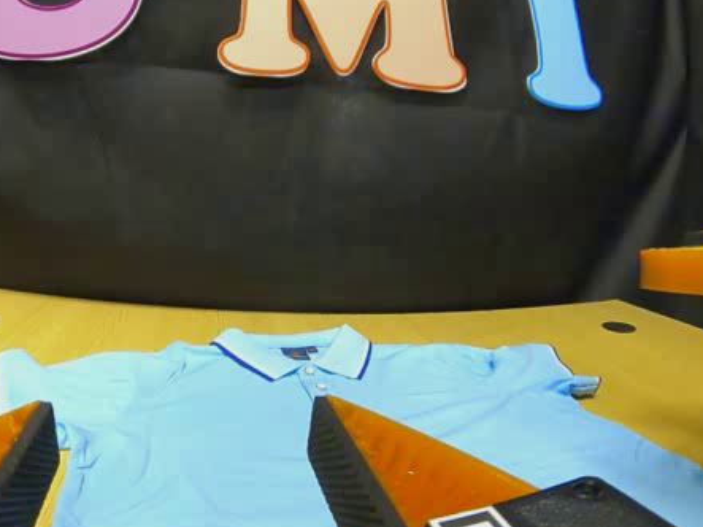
The spot at pixel (380, 505) is at a depth of 10 centimeters.
By my estimate, the spot at pixel (595, 103) is 74 centimeters from the camera.
Seen from the camera, the spot at pixel (75, 297) lies at a depth of 57 centimeters.
The depth of the spot at pixel (84, 496) is 23 centimeters.
